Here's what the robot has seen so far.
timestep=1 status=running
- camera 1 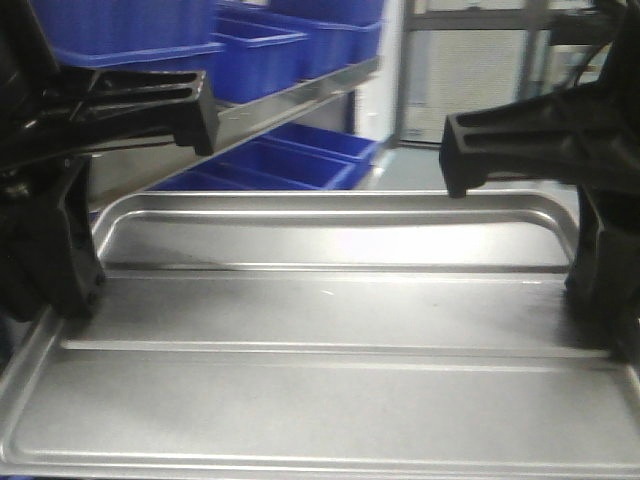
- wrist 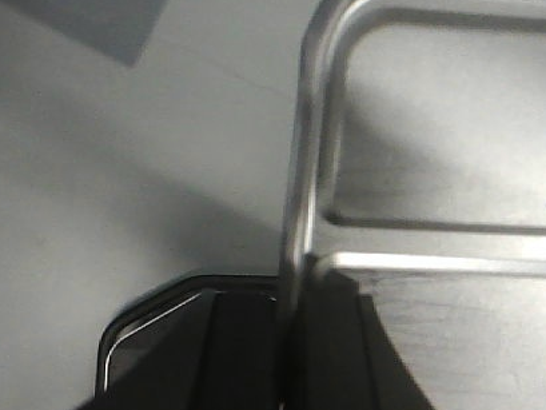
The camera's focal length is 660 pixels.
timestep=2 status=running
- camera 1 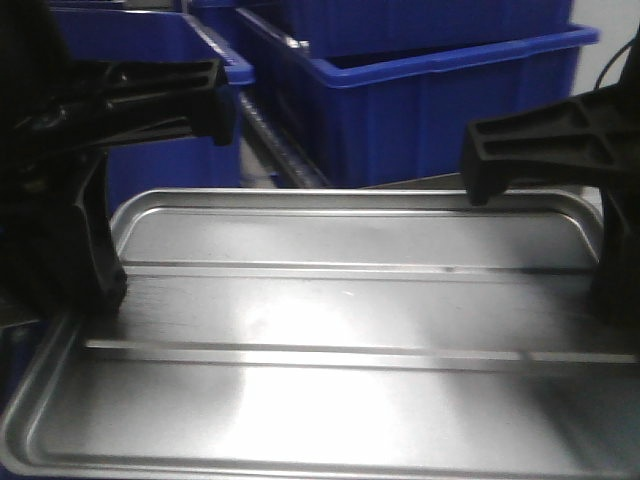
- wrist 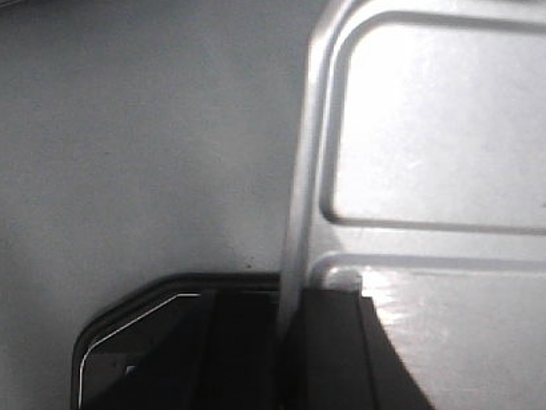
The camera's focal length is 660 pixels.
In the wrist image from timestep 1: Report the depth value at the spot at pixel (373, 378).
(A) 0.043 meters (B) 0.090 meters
B
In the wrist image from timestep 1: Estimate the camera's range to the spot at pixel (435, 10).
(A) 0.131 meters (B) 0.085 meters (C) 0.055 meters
A
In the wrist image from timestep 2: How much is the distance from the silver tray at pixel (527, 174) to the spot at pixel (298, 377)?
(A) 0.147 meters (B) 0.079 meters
B
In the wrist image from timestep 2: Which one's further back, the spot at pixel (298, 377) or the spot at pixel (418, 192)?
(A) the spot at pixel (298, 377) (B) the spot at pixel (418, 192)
B
